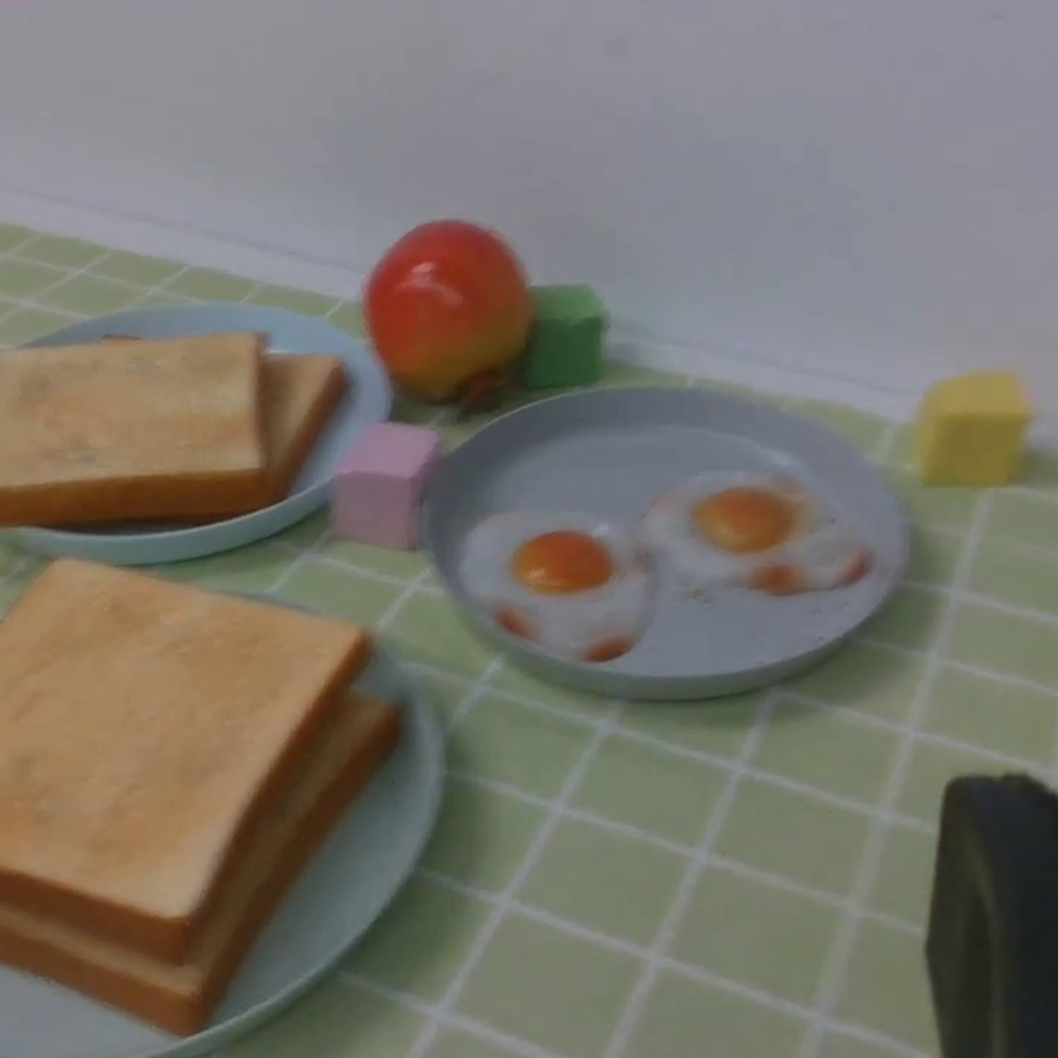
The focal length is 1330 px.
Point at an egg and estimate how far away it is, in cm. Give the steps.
Location: (553, 567)
Endpoints: (461, 568), (653, 601)
Apparent size = sqrt((653 - 461)**2 + (601 - 568)**2) = 195 px
Actual size ~ 7.4 cm
Distance from the camera = focal length * actual size / apparent size = 1330 * 7.4 / 195 = 50.5 cm
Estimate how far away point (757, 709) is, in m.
0.46
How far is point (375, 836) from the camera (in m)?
0.41
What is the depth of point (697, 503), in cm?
54.2
